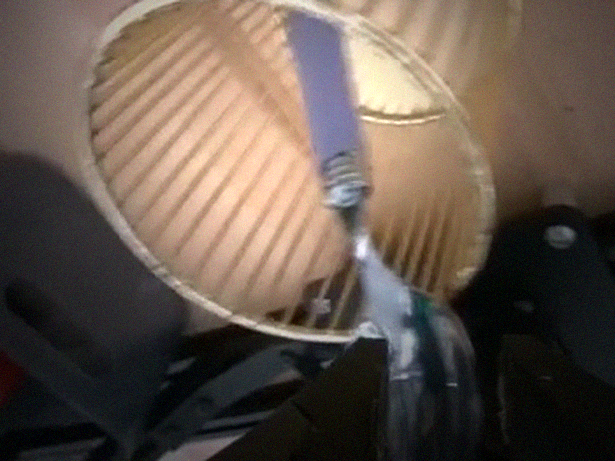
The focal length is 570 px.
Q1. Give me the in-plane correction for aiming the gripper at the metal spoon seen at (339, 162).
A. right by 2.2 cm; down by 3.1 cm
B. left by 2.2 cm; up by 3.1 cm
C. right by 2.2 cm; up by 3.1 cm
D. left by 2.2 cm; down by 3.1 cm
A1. B

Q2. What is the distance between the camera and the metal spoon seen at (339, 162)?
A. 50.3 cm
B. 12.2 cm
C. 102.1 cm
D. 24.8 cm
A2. B

